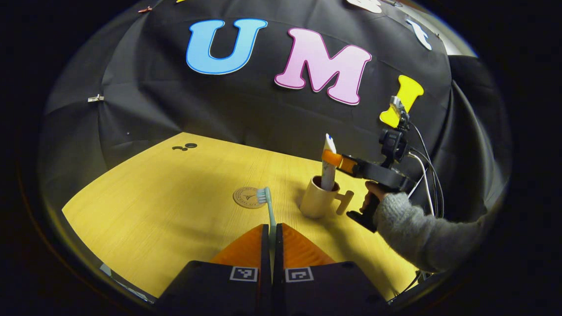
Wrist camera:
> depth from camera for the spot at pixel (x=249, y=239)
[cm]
11 cm
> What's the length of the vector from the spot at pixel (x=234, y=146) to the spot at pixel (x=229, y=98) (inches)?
10 in
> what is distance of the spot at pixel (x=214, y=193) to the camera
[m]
0.39 m
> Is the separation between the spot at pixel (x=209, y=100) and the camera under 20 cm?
Nope
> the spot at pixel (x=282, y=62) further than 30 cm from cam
Yep
